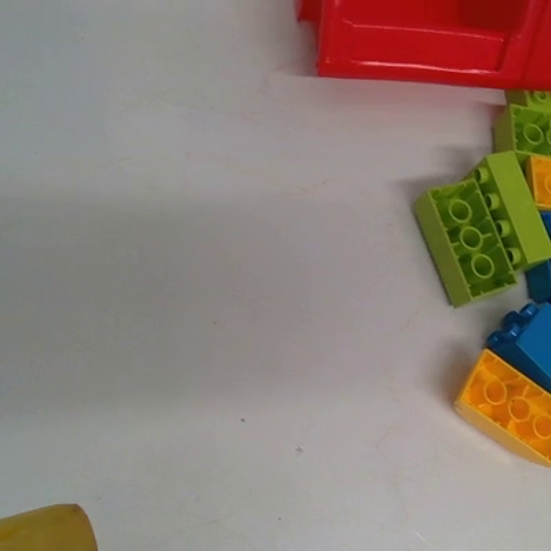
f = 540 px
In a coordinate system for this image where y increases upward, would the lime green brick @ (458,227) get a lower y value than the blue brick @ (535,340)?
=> no
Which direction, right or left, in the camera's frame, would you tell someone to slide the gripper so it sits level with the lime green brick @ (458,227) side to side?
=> right
